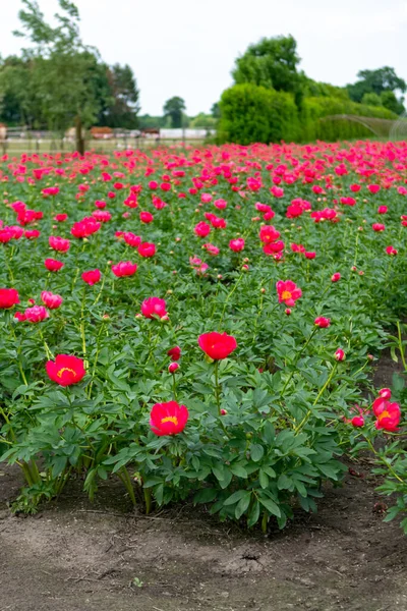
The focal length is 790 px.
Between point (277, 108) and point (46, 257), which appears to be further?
point (277, 108)

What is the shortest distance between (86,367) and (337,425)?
1038 millimetres

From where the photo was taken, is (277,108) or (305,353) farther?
(277,108)

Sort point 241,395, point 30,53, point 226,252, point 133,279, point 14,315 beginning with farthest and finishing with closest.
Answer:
point 30,53 > point 226,252 > point 133,279 > point 14,315 > point 241,395

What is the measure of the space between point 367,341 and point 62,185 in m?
6.62

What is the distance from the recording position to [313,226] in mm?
6941

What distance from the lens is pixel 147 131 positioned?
224 ft

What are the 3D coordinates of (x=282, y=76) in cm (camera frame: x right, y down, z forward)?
(252, -729, 2508)

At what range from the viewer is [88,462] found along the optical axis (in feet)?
10.9

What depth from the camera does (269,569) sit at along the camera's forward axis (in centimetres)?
264

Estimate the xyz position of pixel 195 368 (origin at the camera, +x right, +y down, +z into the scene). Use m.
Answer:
(-0.03, 0.22, 2.76)

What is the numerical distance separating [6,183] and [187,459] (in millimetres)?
7471

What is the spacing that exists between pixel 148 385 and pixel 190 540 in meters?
0.58

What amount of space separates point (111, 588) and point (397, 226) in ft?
17.0

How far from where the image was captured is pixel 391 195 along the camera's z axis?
8680 millimetres

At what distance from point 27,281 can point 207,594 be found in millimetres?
2694

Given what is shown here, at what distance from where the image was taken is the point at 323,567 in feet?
8.76

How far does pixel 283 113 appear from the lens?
23375 millimetres

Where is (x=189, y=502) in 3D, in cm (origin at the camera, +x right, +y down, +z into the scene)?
(-5, 78, 310)

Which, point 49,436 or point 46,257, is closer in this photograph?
point 49,436

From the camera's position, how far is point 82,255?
5242 millimetres

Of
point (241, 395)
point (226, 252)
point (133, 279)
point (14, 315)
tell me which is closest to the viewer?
point (241, 395)

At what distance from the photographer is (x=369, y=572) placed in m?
2.64
